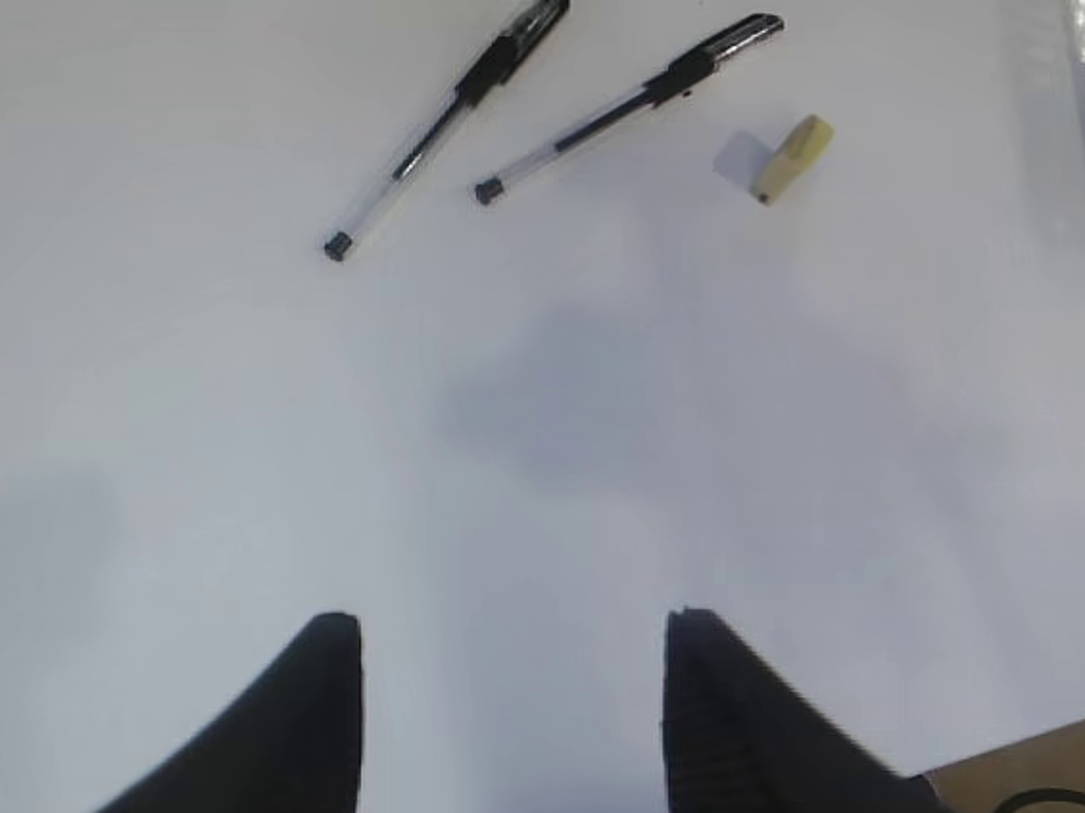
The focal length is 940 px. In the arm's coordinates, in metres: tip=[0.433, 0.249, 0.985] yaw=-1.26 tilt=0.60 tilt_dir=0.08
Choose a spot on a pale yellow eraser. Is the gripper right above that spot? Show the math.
Pale yellow eraser: pixel (811, 135)
Where the gripper would land: (408, 651)
Gap right in the image ≈ 0.142 m
Gap up in the image ≈ 0.189 m
Image right, in the arm's axes = (cos(yaw), sin(yaw)) = (cos(-1.26), sin(-1.26)) = (0.306, -0.952)
Image up, in the arm's axes = (-sin(yaw), cos(yaw)) = (0.952, 0.306)
Move = gap right · image right + gap up · image up = 0.142 · (0.306, -0.952) + 0.189 · (0.952, 0.306) = (0.223, -0.077) m
Target = tip + move = (0.433, 0.249) + (0.223, -0.077) = (0.656, 0.172) m
Distance to move = √(0.223² + (-0.077)²) = 0.236 m
Lined up (within 0.02 m)? 0.236 ≥ 0.02, so no
